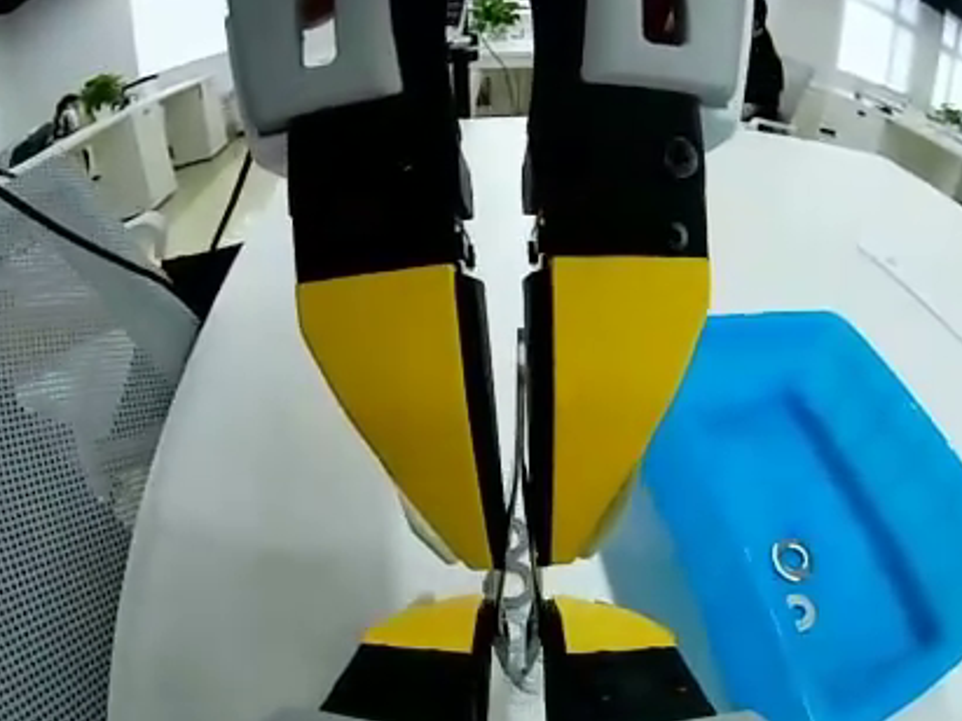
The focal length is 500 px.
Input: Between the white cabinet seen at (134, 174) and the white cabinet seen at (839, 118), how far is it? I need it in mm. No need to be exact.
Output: 4743 millimeters
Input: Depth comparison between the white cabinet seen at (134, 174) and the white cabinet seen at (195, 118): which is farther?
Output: the white cabinet seen at (195, 118)
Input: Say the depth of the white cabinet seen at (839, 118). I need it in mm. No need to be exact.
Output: 2564 millimeters
